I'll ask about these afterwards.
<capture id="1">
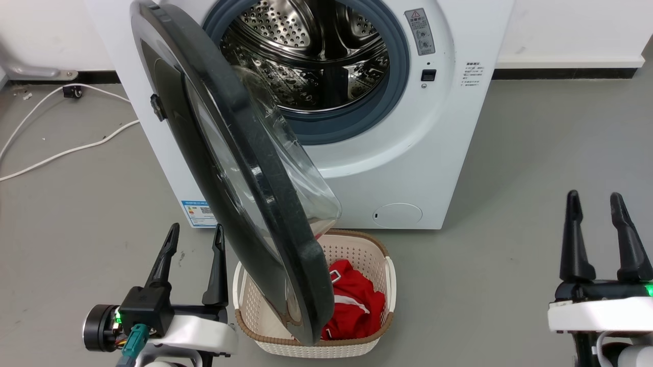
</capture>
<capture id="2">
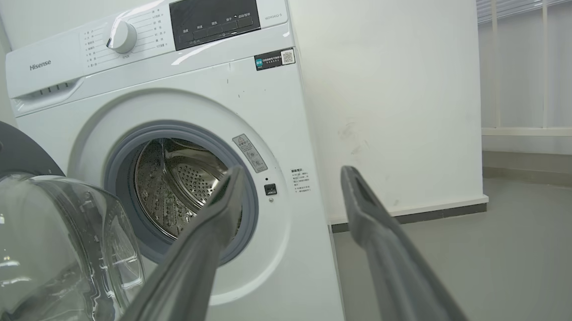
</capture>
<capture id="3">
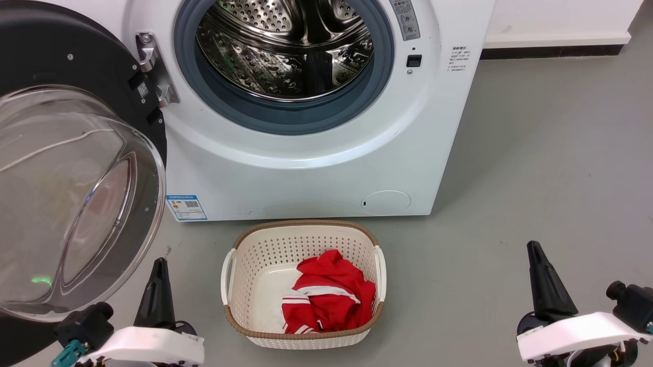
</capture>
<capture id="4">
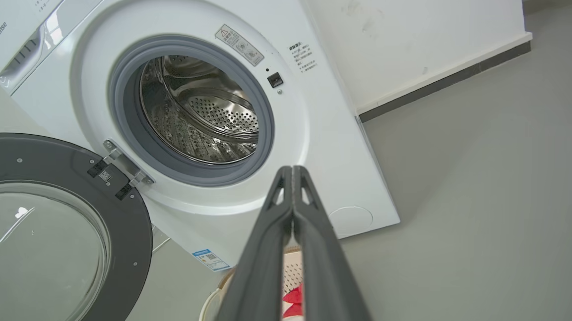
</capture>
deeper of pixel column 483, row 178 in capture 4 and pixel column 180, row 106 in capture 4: Pixel column 180, row 106 in capture 4
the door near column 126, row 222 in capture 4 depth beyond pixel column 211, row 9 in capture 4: 16.8 centimeters
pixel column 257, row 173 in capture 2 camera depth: 48.5 centimeters
